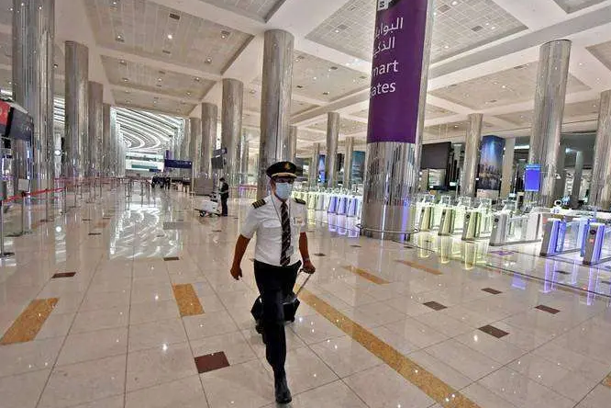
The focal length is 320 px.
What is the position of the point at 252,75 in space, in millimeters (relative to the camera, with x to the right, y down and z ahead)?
(-2593, -6396, 16602)

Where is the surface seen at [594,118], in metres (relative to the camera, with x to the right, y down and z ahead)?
(17.41, -5.16, 18.73)

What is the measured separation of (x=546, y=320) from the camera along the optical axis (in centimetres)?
307

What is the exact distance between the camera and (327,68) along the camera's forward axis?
50.5 feet

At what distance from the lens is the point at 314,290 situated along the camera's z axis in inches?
143

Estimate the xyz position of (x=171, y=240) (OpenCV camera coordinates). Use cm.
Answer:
(-246, 68, 612)

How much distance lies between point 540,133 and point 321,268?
33.9 feet

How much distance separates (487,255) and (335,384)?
5.46 meters

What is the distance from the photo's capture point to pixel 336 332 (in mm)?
2648

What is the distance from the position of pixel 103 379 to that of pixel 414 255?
491 cm

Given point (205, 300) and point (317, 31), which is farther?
point (317, 31)

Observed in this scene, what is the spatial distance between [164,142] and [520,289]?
67031 mm

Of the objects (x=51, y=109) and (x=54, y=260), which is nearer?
(x=54, y=260)

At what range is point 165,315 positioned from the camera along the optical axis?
2.88 m

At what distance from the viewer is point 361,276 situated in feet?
14.1

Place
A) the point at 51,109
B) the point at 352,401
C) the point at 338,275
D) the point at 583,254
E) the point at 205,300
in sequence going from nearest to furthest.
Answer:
the point at 352,401 < the point at 205,300 < the point at 338,275 < the point at 583,254 < the point at 51,109

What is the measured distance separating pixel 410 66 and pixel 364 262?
429 centimetres

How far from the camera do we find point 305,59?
1427 cm

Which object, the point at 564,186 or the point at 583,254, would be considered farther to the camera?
the point at 564,186

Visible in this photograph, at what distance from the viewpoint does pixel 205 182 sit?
20.8 m

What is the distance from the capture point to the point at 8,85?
2223 cm

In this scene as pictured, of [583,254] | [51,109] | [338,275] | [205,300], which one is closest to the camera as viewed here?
[205,300]

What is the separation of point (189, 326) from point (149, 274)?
1.67 m
